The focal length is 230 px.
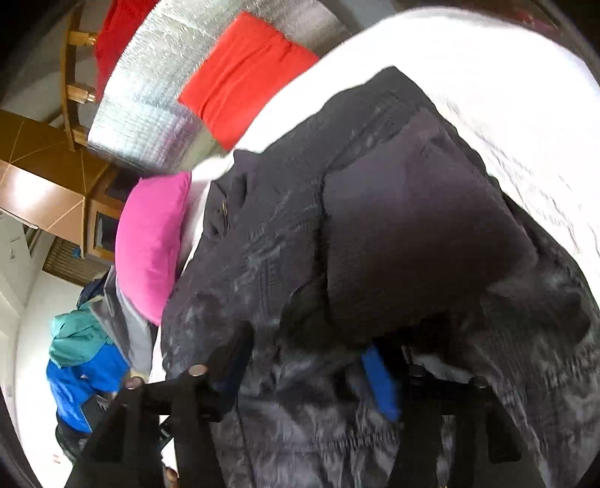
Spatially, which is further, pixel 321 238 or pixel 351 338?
pixel 321 238

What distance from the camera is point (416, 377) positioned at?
73 millimetres

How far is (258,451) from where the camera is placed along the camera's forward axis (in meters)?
0.139

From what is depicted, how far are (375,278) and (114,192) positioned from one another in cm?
108.9

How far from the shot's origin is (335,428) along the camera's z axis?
4.26 inches

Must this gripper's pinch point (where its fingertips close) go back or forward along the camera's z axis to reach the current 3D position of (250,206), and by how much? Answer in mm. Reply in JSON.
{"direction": "forward", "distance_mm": 119}

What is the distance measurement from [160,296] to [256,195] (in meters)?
0.385

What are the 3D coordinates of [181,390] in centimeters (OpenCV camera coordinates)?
(-4.4, 4.6, 6.6)

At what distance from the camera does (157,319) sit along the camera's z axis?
1.569ft

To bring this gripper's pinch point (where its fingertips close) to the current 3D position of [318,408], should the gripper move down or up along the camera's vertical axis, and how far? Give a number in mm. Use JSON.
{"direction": "down", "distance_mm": 51}

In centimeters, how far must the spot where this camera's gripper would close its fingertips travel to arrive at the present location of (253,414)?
10.0

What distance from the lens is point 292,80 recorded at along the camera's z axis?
453 millimetres

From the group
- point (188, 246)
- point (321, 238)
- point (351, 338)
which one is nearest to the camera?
point (351, 338)

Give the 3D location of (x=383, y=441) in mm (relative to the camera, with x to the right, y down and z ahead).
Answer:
(41, 91, 87)

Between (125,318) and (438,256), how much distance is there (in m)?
0.911

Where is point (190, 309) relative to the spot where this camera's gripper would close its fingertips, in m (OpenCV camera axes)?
(-0.126, 0.014, 0.101)

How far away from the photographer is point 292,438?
0.124 m

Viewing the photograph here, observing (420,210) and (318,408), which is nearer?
(420,210)

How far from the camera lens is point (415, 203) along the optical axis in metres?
0.082

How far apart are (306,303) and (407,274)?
5.1 cm

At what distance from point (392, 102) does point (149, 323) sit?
2.520 feet

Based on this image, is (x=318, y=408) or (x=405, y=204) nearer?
(x=405, y=204)

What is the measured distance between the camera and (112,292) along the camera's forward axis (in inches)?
26.00

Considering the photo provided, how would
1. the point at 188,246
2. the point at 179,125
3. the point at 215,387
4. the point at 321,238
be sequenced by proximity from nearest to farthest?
the point at 215,387
the point at 321,238
the point at 188,246
the point at 179,125

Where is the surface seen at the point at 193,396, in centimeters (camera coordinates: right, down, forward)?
(-3.8, 4.6, 6.4)

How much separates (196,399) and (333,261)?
0.082 m

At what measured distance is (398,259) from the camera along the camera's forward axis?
84 mm
